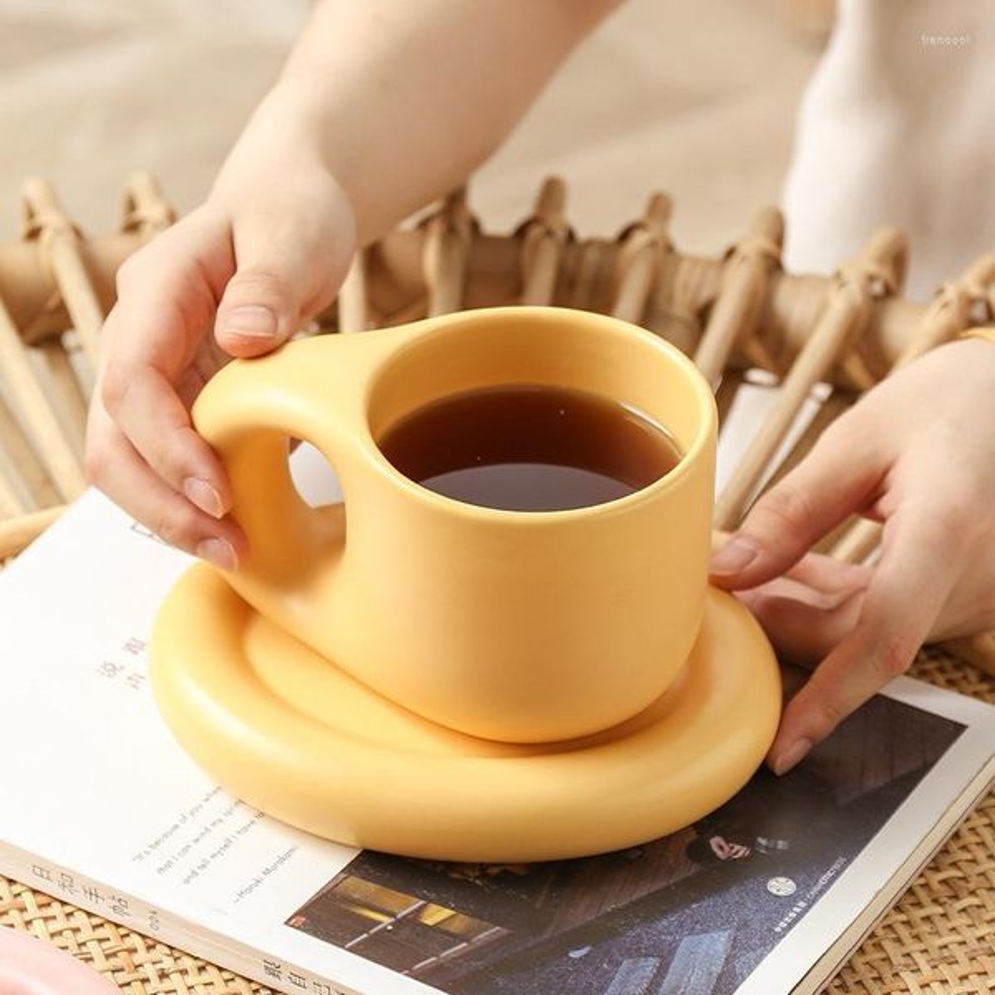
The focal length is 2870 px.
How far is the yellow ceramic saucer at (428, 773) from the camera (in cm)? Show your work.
Edges: (151, 686), (780, 722)
Real span: about 16.7 cm
Span in pixels = sqrt((780 - 151)^2 + (722 - 686)^2) = 630 px
Depth = focal length * real span / span in pixels = 2870 * 16.7 / 630 = 76.1 cm
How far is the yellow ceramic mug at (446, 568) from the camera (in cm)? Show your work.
Edges: (193, 425), (715, 425)
Real span: about 13.5 cm
Span in pixels = 715 - 193 = 522 px
Depth = focal length * real span / span in pixels = 2870 * 13.5 / 522 = 74.2 cm
